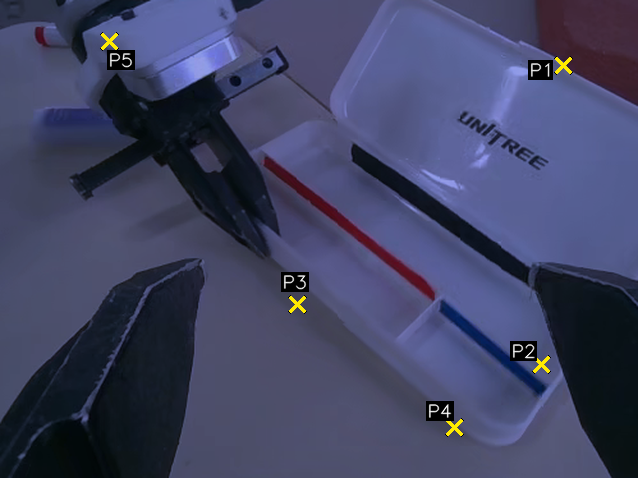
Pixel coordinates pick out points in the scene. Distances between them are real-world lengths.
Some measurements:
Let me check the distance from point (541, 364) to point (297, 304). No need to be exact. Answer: 0.12 metres
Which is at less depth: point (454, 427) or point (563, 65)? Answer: point (454, 427)
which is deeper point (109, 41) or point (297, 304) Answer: point (297, 304)
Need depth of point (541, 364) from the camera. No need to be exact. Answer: 0.24 metres
